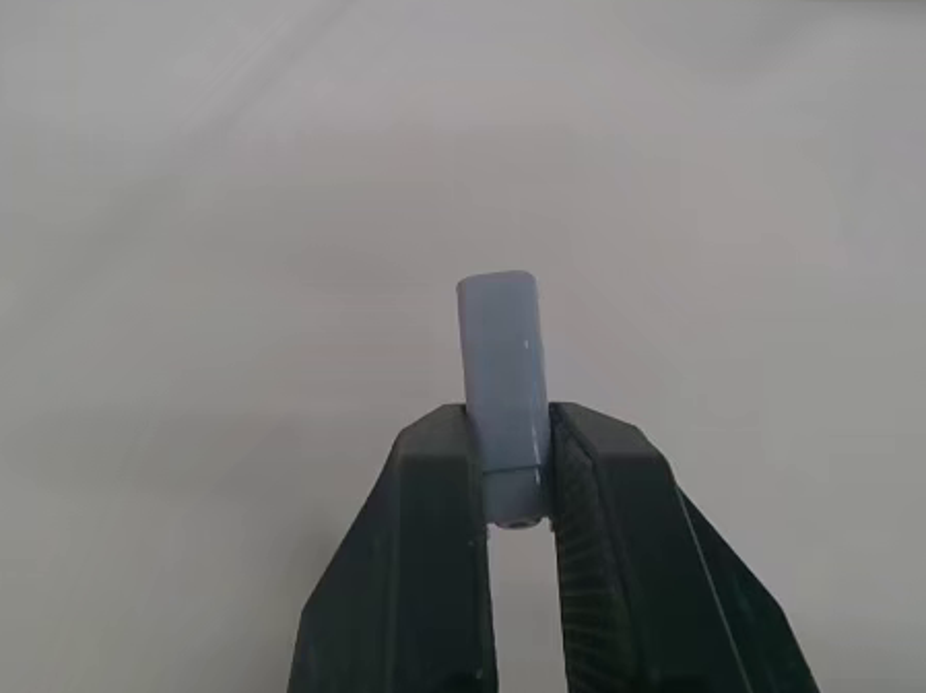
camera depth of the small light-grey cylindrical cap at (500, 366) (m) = 0.094
